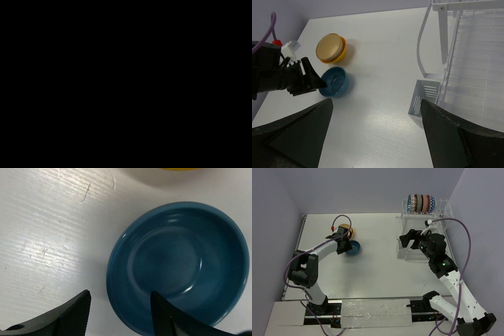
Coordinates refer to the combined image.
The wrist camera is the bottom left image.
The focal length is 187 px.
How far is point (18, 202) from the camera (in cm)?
15.3
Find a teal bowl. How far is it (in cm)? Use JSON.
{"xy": [180, 261], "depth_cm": 17.9}
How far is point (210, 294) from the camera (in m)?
0.18
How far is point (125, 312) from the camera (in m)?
0.16
